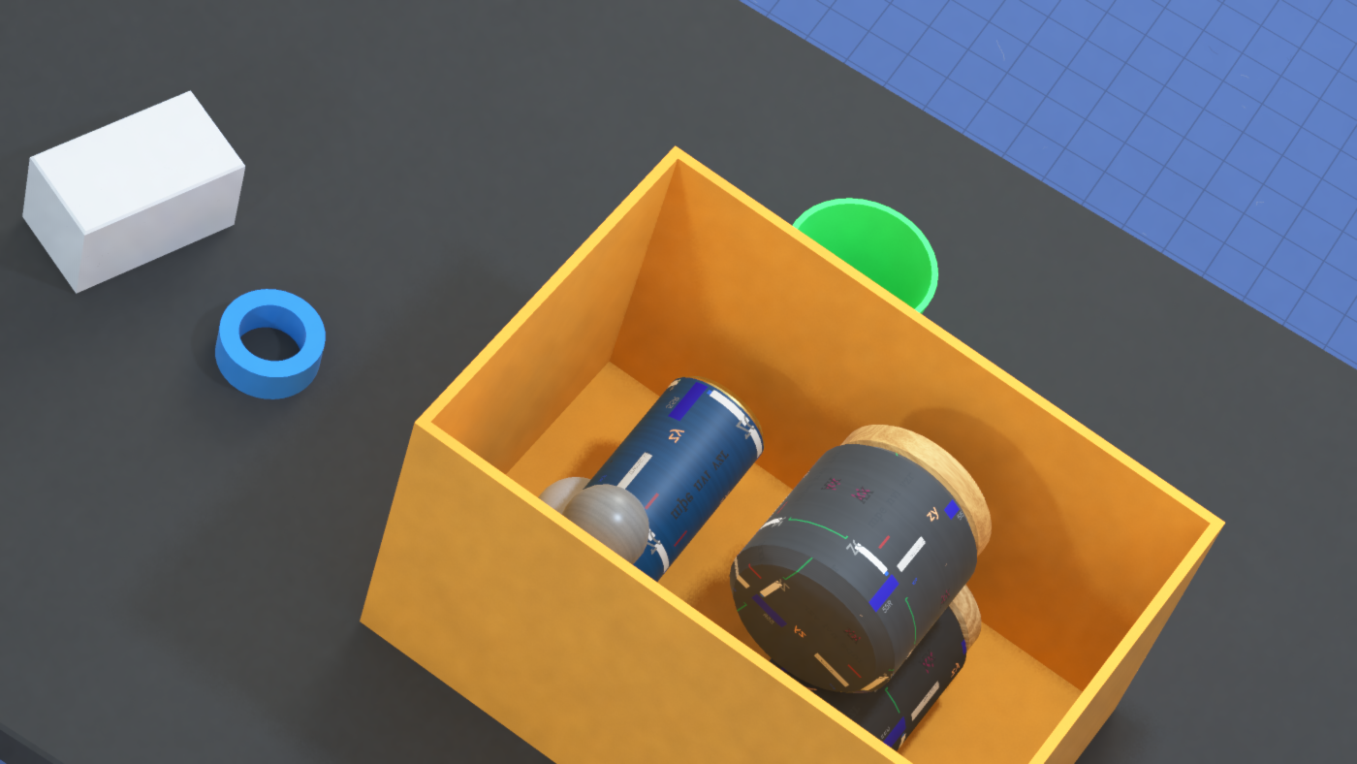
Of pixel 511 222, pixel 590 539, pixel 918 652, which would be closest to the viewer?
pixel 590 539

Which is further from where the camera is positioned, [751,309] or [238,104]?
[238,104]

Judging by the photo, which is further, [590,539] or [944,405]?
[944,405]

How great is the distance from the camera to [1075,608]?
1928 millimetres

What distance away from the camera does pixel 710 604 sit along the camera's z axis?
1953 mm

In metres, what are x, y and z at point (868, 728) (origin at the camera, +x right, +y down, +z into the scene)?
(0.085, 0.155, 1.859)

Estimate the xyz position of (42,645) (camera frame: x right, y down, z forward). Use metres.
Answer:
(-0.286, 0.118, 1.873)

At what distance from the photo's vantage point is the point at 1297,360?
2.107 metres

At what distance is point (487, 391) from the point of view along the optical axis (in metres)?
1.833

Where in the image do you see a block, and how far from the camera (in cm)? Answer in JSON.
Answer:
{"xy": [133, 191], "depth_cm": 195.8}

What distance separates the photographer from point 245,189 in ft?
6.673

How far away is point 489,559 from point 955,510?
20.6 cm

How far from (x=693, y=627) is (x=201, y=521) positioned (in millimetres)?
288

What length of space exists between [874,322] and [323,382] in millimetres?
280

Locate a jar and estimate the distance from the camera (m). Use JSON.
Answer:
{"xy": [861, 558], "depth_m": 1.799}

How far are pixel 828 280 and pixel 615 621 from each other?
19.8cm

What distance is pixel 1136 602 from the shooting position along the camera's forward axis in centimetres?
189.8

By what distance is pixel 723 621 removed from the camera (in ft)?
6.395

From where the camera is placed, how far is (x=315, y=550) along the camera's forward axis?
6.330 feet
